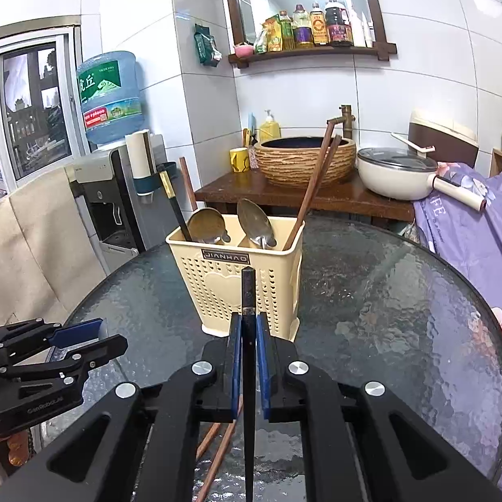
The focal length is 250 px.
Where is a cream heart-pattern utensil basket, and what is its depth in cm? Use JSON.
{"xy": [210, 268], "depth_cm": 26.5}
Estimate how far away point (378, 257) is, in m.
0.447
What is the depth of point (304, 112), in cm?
100.2
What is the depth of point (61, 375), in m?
0.112
